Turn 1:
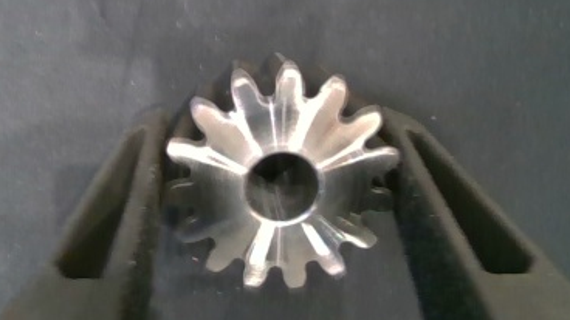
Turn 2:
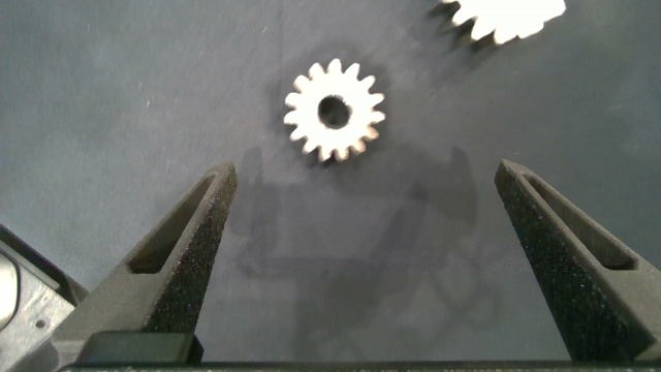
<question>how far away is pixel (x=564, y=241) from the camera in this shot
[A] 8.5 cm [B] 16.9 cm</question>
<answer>A</answer>
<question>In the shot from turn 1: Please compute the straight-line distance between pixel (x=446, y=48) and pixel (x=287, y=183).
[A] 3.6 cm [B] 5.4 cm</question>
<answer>B</answer>
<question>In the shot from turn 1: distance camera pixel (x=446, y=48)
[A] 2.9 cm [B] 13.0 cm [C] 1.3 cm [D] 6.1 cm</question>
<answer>B</answer>
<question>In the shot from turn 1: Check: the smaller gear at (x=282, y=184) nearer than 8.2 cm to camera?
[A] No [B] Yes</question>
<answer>A</answer>
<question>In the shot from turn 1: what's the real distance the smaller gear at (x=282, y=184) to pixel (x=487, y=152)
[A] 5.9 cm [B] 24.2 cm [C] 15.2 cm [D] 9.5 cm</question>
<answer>A</answer>
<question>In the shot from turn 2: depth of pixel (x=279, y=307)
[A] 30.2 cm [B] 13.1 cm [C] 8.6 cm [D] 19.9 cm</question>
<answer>D</answer>
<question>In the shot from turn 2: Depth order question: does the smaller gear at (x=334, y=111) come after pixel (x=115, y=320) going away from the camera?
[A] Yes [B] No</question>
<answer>A</answer>
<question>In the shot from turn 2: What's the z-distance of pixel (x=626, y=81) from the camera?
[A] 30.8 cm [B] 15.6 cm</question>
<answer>B</answer>
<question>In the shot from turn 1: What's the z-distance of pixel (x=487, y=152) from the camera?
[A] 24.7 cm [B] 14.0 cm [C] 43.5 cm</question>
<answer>B</answer>
